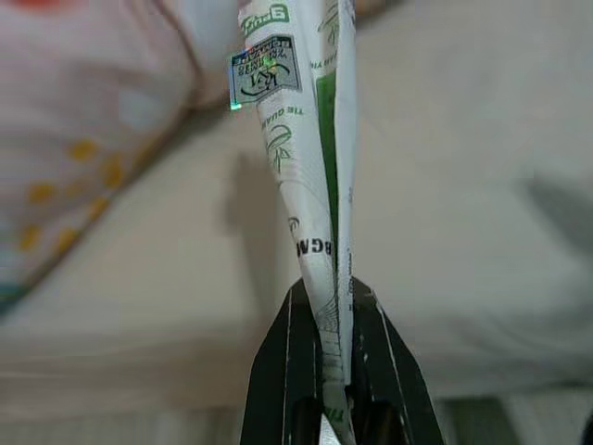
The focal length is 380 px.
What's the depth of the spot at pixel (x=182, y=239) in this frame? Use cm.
21.8 cm
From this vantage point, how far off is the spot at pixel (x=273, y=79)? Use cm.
10.4 cm
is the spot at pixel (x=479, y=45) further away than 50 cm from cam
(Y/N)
N
